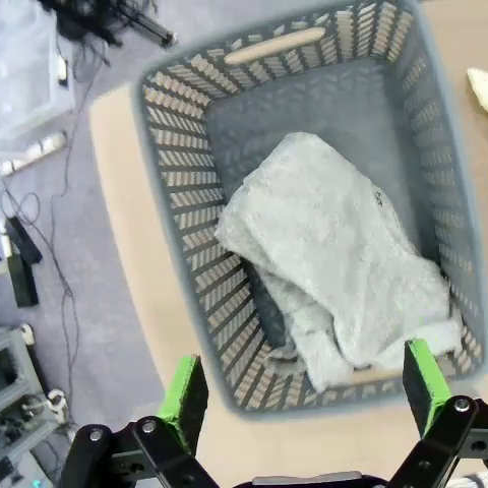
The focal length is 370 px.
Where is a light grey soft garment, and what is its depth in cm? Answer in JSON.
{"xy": [353, 289], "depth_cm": 28.9}
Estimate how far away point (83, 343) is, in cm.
153.0
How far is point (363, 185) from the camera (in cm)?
31.7
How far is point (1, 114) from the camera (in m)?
1.337
